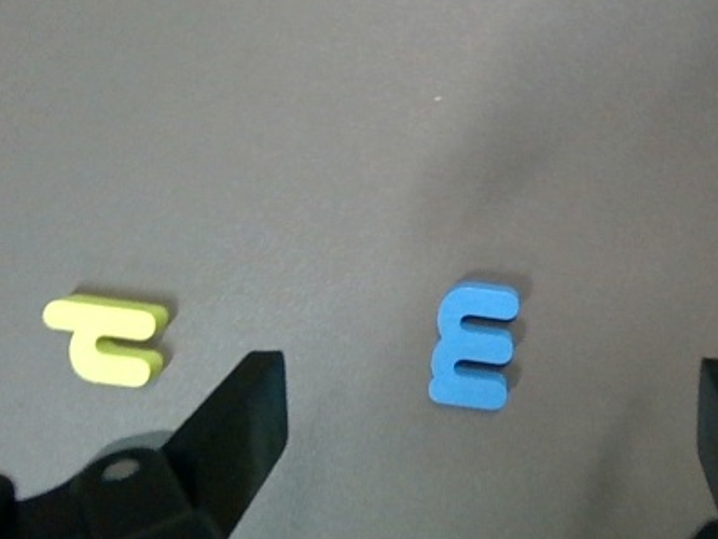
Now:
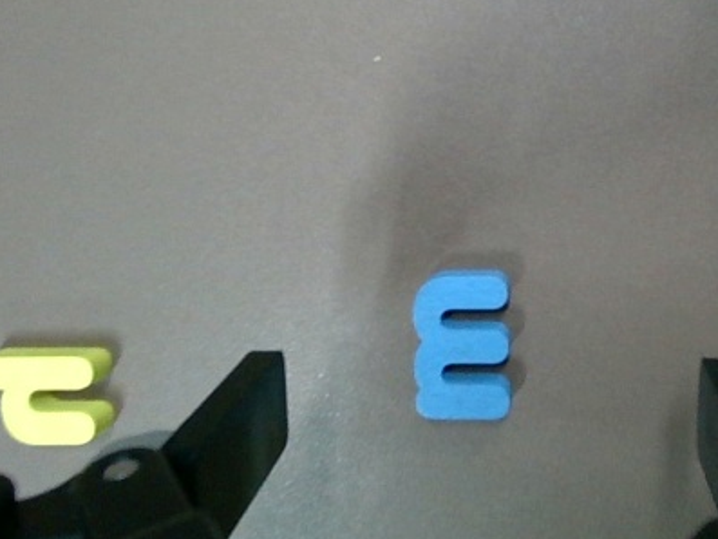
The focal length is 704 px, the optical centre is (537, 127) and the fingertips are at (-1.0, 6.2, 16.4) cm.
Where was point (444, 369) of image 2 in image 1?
[457, 363]
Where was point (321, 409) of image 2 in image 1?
[344, 385]
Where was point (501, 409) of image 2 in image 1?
[499, 401]
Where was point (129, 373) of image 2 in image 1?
[180, 332]
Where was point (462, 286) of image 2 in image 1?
[481, 297]
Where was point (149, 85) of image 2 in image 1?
[237, 91]
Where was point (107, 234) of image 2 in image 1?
[180, 210]
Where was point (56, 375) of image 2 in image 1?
[121, 324]
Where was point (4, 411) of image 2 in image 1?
[72, 350]
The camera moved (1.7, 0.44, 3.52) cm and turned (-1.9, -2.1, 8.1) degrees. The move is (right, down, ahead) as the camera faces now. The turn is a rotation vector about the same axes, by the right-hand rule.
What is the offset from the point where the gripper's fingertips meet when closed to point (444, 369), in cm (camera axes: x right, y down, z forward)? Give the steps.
Match in image 1: (457, 363)
Lens distortion: small
Without the rotation = (457, 363) rotated by (1.9, 2.1, -8.1) degrees = (516, 344)
Parallax in x = 516 - 444 = 72 px
Pixels from centre = 516 - 537 = -21 px
Depth = (focal length * move right - pixels from centre * move ahead) / parallax = (704 * 1.7 - (-21) * 3.52) / 72 = (1196.8 - (-73.92)) / 72 = 1270.72 / 72 = 17.6 cm
Right of the camera = (x - centre x) * depth / focal length = (444 - 537) * 17.6 / 704 = -2.3 cm
Down from the camera = (y - centre y) * depth / focal length = (369 - 127) * 17.6 / 704 = 6.1 cm
From the fingertips = (right, down, depth) - fingertips = (-2.3, 6.1, 17.6) - (-1.0, 6.2, 16.4) = (-1.3, -0.1, 1.2) cm
Between the fingers? maybe
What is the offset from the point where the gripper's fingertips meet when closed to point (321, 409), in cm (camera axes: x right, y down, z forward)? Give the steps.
Match in image 1: (344, 385)
Lens distortion: small
Without the rotation = (344, 385) rotated by (1.9, 2.1, -8.1) degrees = (409, 379)
Parallax in x = 409 - 321 = 88 px
Pixels from centre = 409 - 537 = -128 px
Depth = (focal length * move right - pixels from centre * move ahead) / parallax = (704 * 1.7 - (-128) * 3.52) / 88 = (1196.8 - (-450.56)) / 88 = 1647.36 / 88 = 18.7 cm
Right of the camera = (x - centre x) * depth / focal length = (321 - 537) * 18.7 / 704 = -5.7 cm
Down from the camera = (y - centre y) * depth / focal length = (409 - 127) * 18.7 / 704 = 7.5 cm
From the fingertips = (right, down, depth) - fingertips = (-5.7, 7.5, 18.7) - (-1.0, 6.2, 16.4) = (-4.7, 1.3, 2.3) cm
Between the fingers? no
